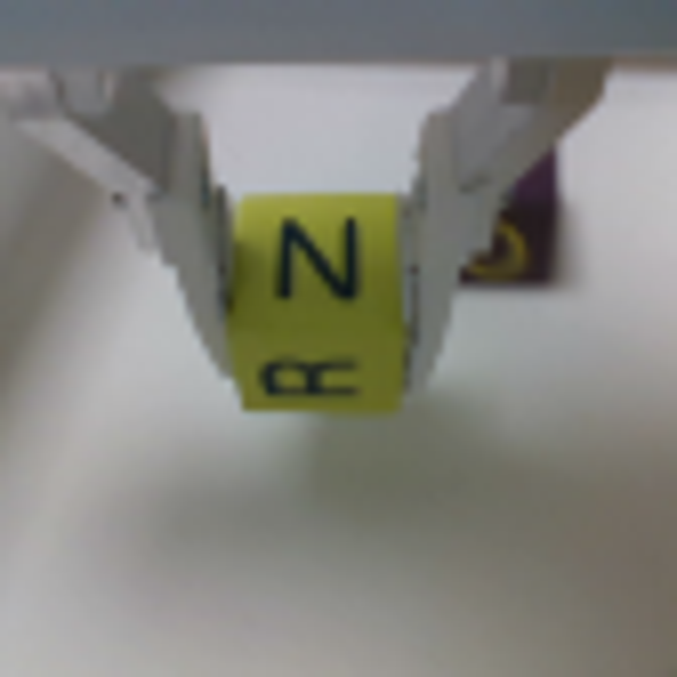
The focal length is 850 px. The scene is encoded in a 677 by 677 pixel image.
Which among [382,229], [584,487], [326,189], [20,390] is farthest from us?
[326,189]

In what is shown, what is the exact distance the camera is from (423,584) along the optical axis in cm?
20.1

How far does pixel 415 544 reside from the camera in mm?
207

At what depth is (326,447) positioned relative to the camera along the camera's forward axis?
22.4 cm

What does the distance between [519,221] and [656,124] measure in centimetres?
8.4

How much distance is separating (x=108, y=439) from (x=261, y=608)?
66mm

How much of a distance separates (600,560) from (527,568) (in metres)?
0.017

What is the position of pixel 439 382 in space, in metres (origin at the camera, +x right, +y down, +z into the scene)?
(0.026, 0.012, 0.234)

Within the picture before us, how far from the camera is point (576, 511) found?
0.210m

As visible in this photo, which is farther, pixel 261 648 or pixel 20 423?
pixel 20 423

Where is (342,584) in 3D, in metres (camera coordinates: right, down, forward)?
(-0.001, 0.058, 0.201)

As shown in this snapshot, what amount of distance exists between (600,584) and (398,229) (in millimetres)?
95

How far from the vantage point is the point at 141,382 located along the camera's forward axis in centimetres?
24.3

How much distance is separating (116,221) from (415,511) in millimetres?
143

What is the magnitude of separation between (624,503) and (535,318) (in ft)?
0.196

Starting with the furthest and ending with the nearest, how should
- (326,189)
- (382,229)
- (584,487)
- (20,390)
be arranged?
1. (326,189)
2. (20,390)
3. (584,487)
4. (382,229)

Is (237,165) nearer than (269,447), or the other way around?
(269,447)

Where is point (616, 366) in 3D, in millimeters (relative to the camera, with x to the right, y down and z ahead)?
(74, 7, 233)

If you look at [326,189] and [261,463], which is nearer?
[261,463]

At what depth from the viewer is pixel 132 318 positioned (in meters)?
0.258

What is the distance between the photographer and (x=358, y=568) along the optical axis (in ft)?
0.667

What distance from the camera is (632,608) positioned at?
0.639ft

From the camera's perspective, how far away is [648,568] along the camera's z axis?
200mm
